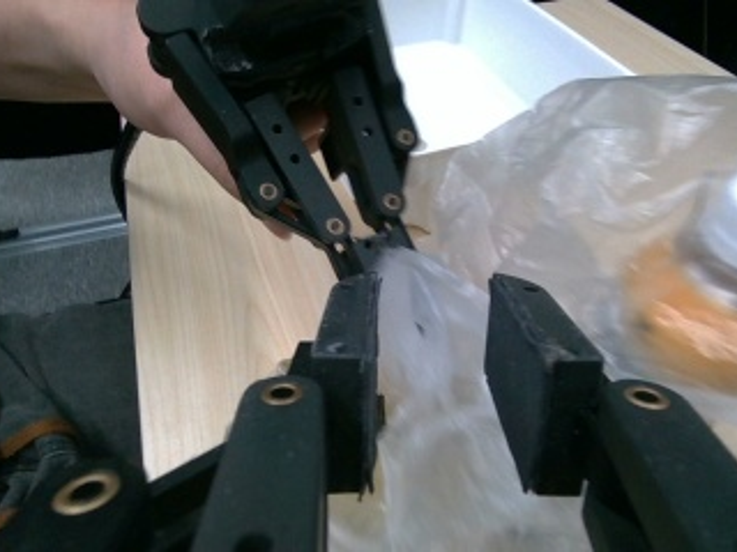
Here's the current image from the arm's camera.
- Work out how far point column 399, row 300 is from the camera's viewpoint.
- Seen from the camera, point column 399, row 300 lies at a depth of 14.9 cm.
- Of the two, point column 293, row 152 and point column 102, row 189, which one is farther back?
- Between point column 293, row 152 and point column 102, row 189, the one lying at greater depth is point column 102, row 189.
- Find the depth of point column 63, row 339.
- The range from the camera to point column 63, row 339 is 40.1 cm.
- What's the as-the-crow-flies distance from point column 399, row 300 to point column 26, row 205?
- The 3D distance between point column 399, row 300 and point column 26, row 205 comes to 147.9 cm.
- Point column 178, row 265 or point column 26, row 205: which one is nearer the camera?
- Looking at point column 178, row 265 and point column 26, row 205, the camera sits closer to point column 178, row 265.
